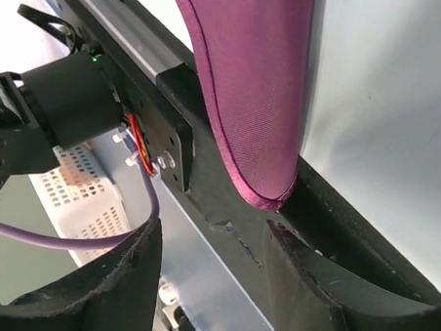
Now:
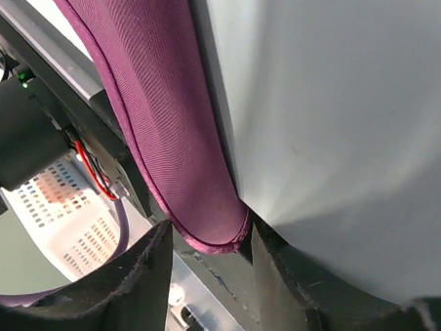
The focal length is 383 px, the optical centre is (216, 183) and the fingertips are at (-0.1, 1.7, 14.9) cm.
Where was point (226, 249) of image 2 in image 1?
[271, 206]
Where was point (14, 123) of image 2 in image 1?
[81, 89]
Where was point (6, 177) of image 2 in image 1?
[64, 135]
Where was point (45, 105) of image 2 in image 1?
[110, 78]
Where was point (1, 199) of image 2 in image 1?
[55, 156]
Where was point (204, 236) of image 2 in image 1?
[258, 187]
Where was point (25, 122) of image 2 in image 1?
[92, 89]
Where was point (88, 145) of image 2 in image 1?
[140, 120]
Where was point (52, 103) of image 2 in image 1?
[117, 77]
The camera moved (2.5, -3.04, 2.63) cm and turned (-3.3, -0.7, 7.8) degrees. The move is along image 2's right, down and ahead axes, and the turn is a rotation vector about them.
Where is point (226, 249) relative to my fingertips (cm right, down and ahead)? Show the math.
Same point in image 1: (271, 206)
Lens distortion: small
Corrected for the turn = (271, 206) rotated by (3.3, 0.7, -7.8) degrees = (277, 176)
Disparity in y = 176 − 249 = -73 px
Pixels from centre = 176 − 183 = -7 px
Depth = (focal length × move down − pixels from centre × move ahead) ÷ disparity = (383 × (-3.04) − (-7) × 2.63) ÷ (-73) = (-1164.32 − (-18.41)) ÷ (-73) = -1145.91 ÷ (-73) = 15.7 cm
Right of the camera = (x − centre x) × depth ÷ focal length = (226 − 216) × 15.7 ÷ 383 = 0.4 cm
Down from the camera = (y − centre y) × depth ÷ focal length = (249 − 183) × 15.7 ÷ 383 = 2.7 cm
From the fingertips = (right, down, depth) − fingertips = (0.4, 2.7, 15.7) − (-0.1, 1.7, 14.9) = (0.5, 1.0, 0.8) cm
Would the fingertips close on that exact spot? maybe
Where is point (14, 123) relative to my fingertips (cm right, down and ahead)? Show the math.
Same point in image 1: (81, 89)
Lens distortion: small
Corrected for the turn = (81, 89) rotated by (3.3, 0.7, -7.8) degrees = (71, 85)
Disparity in x = 71 − 14 = 57 px
Pixels from centre = 71 − 216 = -145 px
Depth = (focal length × move right − pixels from centre × move ahead) ÷ disparity = (383 × 2.5 − (-145) × 2.63) ÷ 57 = (957.5 − (-381.35)) ÷ 57 = 1338.85 ÷ 57 = 23.5 cm
Right of the camera = (x − centre x) × depth ÷ focal length = (14 − 216) × 23.5 ÷ 383 = -12.4 cm
Down from the camera = (y − centre y) × depth ÷ focal length = (123 − 183) × 23.5 ÷ 383 = -3.7 cm
From the fingertips = (right, down, depth) − fingertips = (-12.4, -3.7, 23.5) − (-0.1, 1.7, 14.9) = (-12.3, -5.4, 8.6) cm
Would the fingertips close on that exact spot? no
